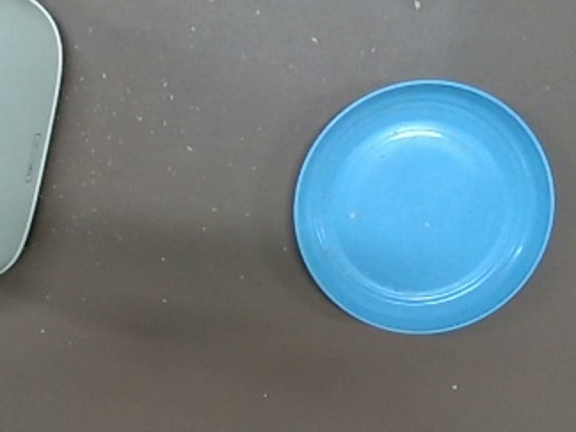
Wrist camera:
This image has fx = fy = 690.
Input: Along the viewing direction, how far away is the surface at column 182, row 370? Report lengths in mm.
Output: 579
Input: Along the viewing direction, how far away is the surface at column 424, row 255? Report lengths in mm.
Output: 558
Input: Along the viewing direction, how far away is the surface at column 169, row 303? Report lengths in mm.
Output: 568
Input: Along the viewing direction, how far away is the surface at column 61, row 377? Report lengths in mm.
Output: 578
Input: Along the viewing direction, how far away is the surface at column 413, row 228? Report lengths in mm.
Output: 555
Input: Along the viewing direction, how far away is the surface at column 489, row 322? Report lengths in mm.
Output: 576
